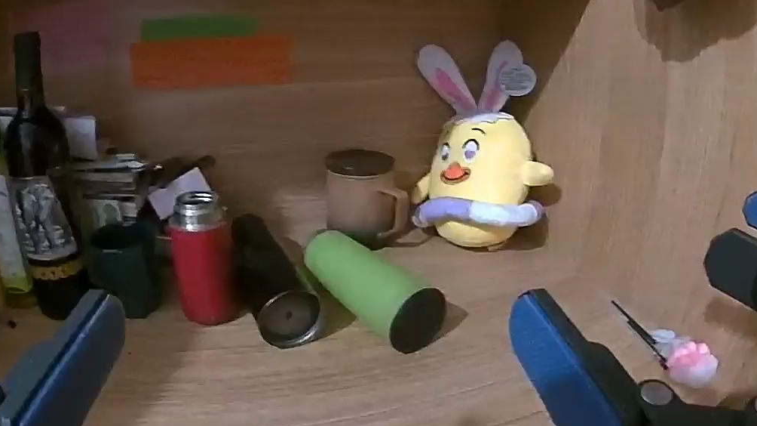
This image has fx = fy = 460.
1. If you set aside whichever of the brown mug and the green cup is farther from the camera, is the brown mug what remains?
no
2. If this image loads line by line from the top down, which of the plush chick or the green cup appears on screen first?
the plush chick
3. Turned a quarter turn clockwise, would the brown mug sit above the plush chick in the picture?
yes
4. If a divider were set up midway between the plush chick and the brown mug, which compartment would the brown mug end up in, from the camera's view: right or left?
left
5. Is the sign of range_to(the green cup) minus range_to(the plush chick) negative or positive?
negative
